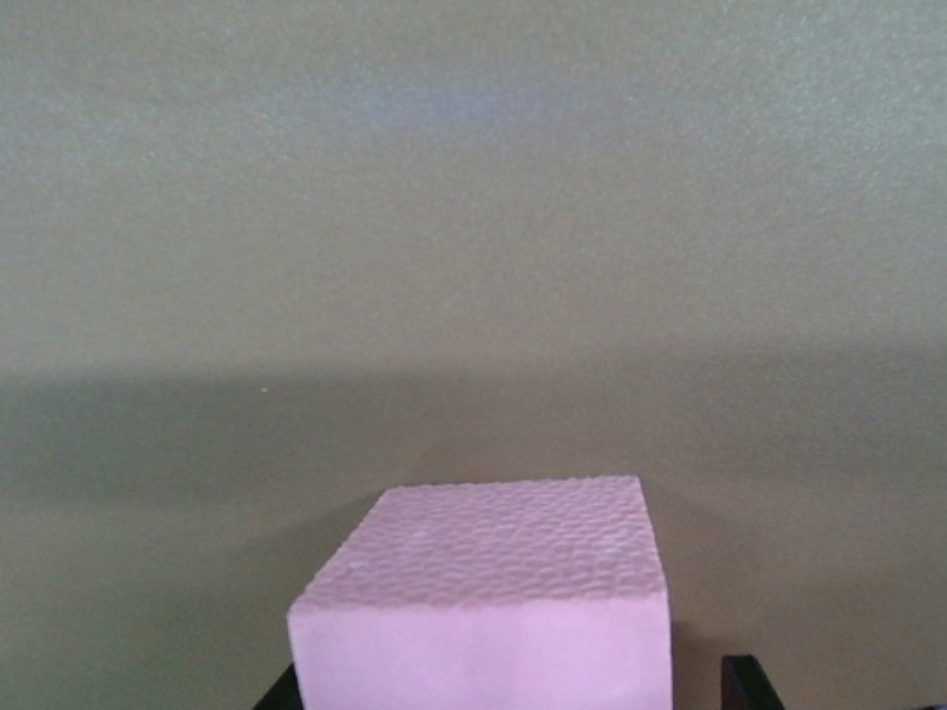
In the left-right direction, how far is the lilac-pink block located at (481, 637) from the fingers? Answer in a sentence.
That's 0.4cm to the left.
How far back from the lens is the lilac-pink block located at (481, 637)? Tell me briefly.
10.5cm, roughly.
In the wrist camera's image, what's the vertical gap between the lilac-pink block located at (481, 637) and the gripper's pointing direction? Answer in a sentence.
Go 3.3cm up.
